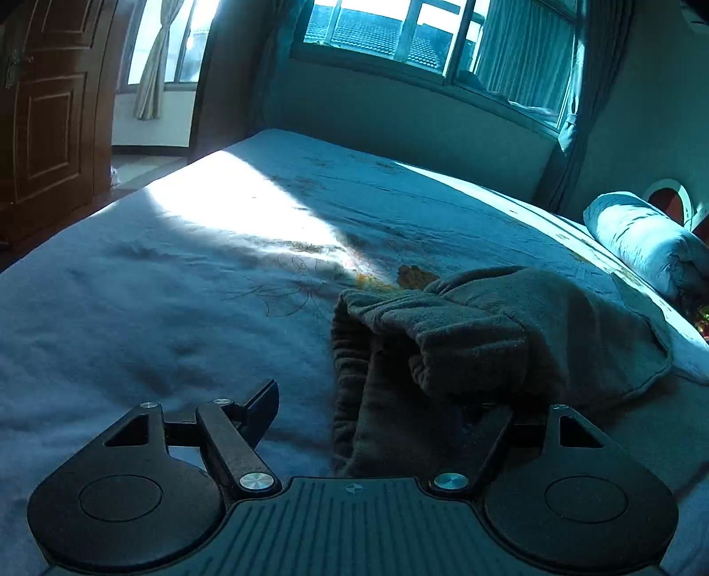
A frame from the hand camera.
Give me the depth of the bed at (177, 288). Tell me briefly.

26 centimeters.

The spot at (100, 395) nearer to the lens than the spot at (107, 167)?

Yes

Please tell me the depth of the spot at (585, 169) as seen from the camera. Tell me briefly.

Depth: 152 centimeters.

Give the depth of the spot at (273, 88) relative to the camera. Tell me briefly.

I'd say 123 centimeters.

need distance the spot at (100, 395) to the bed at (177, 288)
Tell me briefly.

About 13 centimeters, straight-line.

